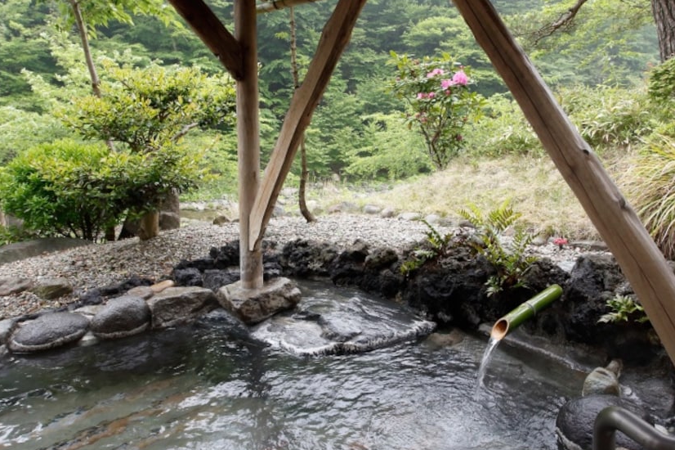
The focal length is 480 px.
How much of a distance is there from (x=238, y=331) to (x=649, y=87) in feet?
19.0

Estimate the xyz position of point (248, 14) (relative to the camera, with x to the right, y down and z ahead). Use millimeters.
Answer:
(-739, -1762, 4108)

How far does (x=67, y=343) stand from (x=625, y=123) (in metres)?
7.16

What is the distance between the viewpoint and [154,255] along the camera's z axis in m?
5.83

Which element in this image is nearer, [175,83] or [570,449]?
[570,449]

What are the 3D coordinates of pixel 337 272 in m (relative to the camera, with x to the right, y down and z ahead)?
(0.01, 0.54, 5.46)

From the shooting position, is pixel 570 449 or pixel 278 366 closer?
pixel 570 449

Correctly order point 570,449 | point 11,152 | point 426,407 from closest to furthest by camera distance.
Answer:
point 570,449, point 426,407, point 11,152

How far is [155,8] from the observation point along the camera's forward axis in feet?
21.3

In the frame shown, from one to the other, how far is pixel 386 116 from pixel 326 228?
749cm

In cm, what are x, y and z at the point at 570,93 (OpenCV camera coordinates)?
(422, -236, 841)

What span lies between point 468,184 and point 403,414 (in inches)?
210

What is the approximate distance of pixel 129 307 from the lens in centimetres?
440

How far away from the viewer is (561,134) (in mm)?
2009

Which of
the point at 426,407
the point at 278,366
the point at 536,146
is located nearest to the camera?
the point at 426,407

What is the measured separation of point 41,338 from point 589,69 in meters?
20.1

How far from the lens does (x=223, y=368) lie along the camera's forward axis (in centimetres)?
370

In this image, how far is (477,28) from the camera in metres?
2.25

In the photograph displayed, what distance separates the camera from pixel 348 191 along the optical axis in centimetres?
1106

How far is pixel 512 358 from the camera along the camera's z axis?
361 cm

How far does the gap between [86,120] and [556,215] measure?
5634 mm

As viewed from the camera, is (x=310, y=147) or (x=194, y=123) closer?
(x=194, y=123)

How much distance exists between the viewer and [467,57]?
1702cm
